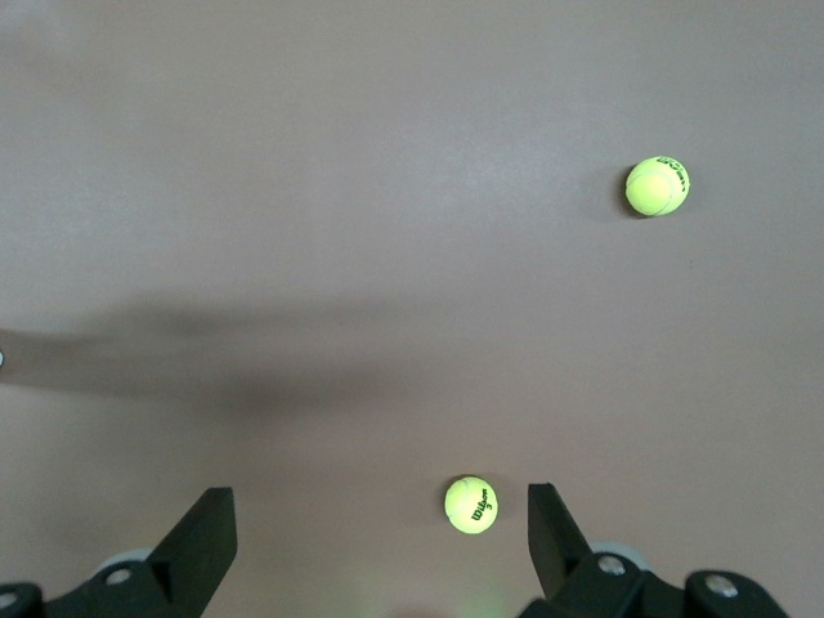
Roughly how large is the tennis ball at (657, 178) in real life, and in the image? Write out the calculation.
Actual size ≈ 6.4 cm
Edges: (657, 157), (657, 215)
Apparent size = 215 - 157 = 58 px
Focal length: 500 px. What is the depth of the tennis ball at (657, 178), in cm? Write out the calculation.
Depth = focal length · actual size / apparent size = 500 · 6.4 / 58 = 55.2 cm
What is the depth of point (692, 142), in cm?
59.5
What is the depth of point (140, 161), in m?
0.61
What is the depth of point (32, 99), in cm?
60.2
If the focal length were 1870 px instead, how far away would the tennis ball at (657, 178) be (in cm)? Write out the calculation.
Depth = focal length · actual size / apparent size = 1870 · 6.4 / 58 = 206.3 cm
